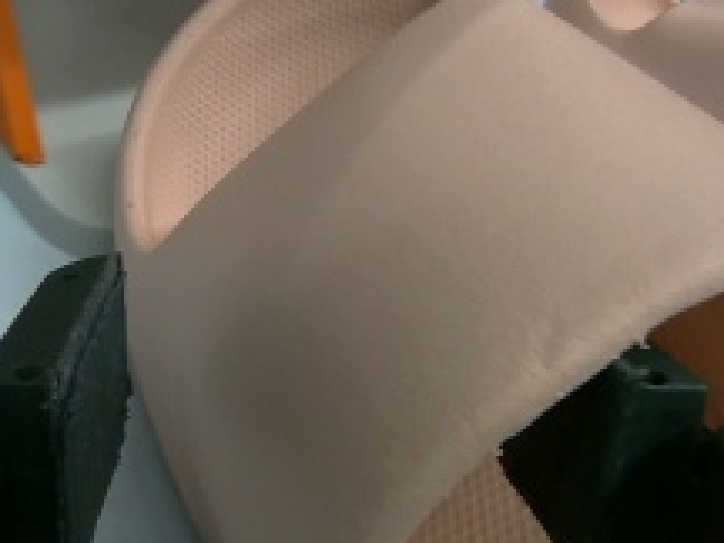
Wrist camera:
distance from the point at (296, 28) to the point at (554, 202) (mm) ... 102
the point at (95, 145) depth beyond the point at (672, 202) (mm) ... 116
3D dist the point at (511, 289) to the point at (672, 202) (mm) ... 16
